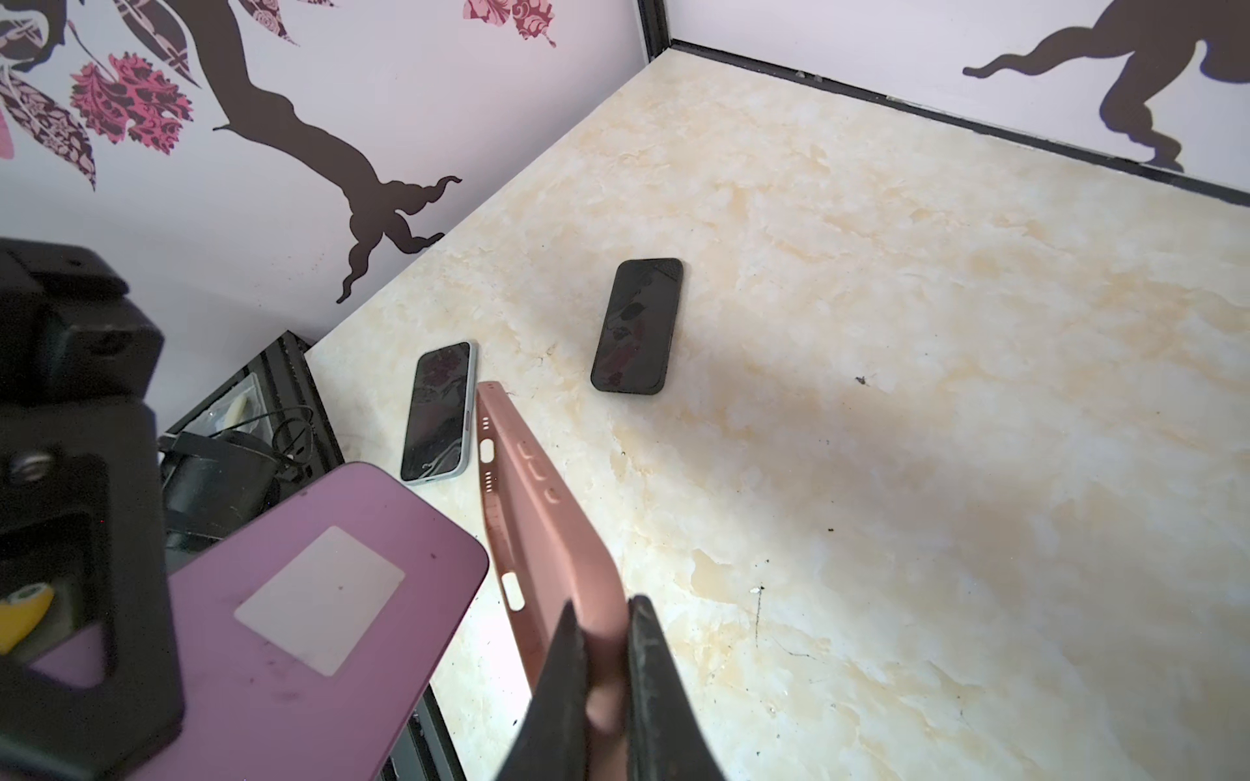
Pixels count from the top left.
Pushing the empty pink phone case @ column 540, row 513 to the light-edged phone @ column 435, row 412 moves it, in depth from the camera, farther
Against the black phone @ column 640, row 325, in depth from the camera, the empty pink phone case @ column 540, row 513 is closer.
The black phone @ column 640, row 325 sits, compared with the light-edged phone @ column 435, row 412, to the right in the photo.
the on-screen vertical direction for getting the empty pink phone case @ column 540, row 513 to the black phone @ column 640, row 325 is up
